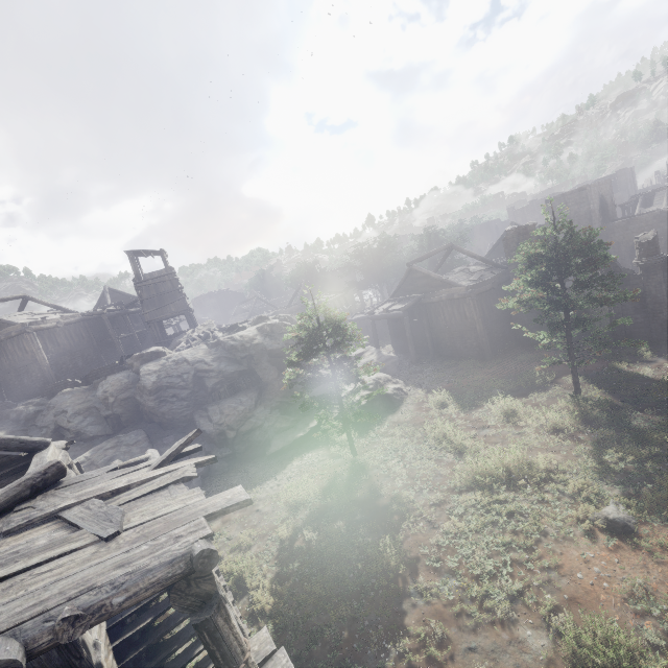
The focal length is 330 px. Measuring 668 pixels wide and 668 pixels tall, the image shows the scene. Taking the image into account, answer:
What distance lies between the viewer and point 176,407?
19.9 metres

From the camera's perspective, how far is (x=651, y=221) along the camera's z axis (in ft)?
106

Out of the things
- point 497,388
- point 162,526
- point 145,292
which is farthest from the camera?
point 145,292

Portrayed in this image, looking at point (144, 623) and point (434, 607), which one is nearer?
point (144, 623)

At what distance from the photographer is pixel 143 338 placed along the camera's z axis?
121 ft

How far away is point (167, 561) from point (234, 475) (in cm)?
1400

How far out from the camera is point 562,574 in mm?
8336

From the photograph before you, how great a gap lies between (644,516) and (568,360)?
8104mm

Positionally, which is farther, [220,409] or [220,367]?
[220,367]

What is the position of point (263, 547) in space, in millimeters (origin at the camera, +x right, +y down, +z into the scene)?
(-2480, 7514, 11758)

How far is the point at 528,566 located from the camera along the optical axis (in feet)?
28.7

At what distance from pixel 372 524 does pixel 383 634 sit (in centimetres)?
359

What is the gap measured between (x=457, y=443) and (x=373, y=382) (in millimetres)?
6795

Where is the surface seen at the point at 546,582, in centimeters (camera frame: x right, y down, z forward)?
(519, 608, 816)

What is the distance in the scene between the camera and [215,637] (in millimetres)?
4332

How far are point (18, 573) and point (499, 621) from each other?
30.3 ft

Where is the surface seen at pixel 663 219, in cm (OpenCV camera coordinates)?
(3104, -1077, 3148)

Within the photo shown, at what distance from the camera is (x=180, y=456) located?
24.9ft

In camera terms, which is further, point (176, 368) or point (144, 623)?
point (176, 368)

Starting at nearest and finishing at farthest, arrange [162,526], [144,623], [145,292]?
[162,526], [144,623], [145,292]

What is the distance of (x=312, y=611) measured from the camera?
8.99 meters

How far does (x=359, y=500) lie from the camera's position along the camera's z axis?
12.9 m

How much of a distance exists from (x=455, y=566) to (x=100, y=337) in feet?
114
